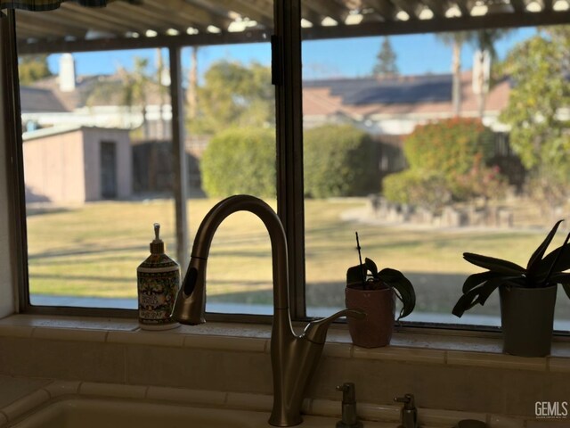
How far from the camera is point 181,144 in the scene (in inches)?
241

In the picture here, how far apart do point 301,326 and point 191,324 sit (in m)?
0.41

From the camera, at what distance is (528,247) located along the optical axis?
6.59m

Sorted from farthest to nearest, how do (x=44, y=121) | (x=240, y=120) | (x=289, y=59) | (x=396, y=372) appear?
(x=240, y=120), (x=44, y=121), (x=289, y=59), (x=396, y=372)

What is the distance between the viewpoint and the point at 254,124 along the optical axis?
617cm

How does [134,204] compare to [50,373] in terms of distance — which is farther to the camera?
[134,204]

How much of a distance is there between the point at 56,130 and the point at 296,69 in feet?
14.0

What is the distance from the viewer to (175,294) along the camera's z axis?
1.34 m

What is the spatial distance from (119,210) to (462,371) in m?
5.05

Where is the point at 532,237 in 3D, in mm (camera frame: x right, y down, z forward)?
(2473, 236, 6570)

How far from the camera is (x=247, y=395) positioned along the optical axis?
1.22m

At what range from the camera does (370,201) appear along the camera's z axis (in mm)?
6777

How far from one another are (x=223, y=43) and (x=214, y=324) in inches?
177

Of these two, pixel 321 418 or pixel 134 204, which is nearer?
pixel 321 418

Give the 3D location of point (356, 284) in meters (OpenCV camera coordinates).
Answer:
(0.13, 0.13, 1.19)

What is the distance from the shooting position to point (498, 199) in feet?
21.9

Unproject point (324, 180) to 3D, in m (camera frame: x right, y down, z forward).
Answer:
(0.39, -0.32, 6.38)

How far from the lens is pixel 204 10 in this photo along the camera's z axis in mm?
4410

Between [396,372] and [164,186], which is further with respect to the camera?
[164,186]

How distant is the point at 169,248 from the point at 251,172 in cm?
103

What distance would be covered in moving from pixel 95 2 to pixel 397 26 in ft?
15.3

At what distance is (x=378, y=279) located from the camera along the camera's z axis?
1198mm

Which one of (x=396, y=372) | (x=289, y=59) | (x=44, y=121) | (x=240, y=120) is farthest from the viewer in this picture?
(x=240, y=120)
